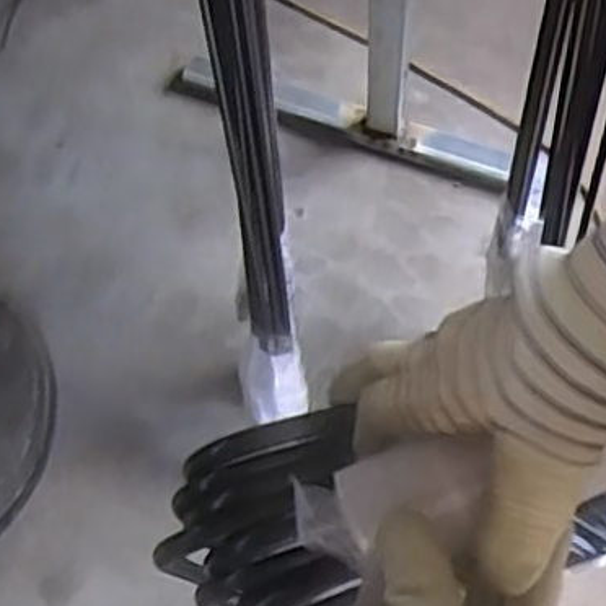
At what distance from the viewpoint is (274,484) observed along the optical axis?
0.40 metres

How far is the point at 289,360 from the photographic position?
3.539ft

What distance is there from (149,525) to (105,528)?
0.05 meters

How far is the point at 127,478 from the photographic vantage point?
4.092 ft

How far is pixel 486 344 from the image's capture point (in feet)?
1.00

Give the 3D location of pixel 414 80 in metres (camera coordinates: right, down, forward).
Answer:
(0.171, -0.341, 1.462)

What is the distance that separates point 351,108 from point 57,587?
0.76 metres

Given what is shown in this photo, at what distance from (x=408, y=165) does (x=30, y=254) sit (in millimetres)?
551

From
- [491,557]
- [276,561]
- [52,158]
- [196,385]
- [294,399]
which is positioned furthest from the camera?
[52,158]

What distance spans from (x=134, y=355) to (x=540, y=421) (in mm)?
1053

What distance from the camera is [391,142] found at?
1.40 meters

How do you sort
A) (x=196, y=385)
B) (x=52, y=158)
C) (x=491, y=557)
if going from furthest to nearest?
(x=52, y=158) → (x=196, y=385) → (x=491, y=557)

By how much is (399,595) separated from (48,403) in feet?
3.37

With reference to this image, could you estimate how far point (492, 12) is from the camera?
153.1cm

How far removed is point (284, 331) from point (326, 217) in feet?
1.30

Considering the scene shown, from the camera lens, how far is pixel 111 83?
4.875ft

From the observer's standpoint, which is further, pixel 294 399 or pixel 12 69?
pixel 12 69

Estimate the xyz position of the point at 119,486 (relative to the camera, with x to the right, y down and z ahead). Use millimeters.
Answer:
(-230, 229, 1235)

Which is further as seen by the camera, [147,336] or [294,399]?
[147,336]

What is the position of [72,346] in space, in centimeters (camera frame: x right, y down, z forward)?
(-30.7, 5.7, 130.4)

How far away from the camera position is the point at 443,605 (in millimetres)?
293

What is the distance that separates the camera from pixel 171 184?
1395 mm
